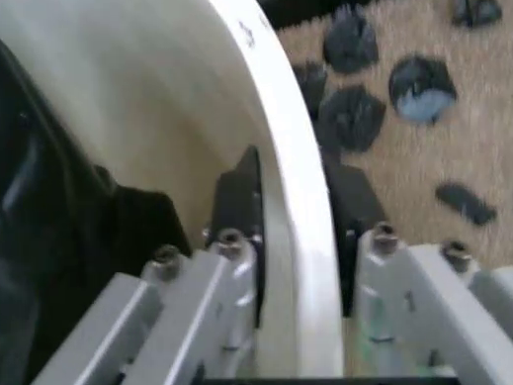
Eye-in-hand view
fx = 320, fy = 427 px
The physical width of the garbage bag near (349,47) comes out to 0.062 m.
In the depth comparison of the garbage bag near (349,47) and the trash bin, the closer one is the trash bin.
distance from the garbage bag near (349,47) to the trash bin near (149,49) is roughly 0.291 m
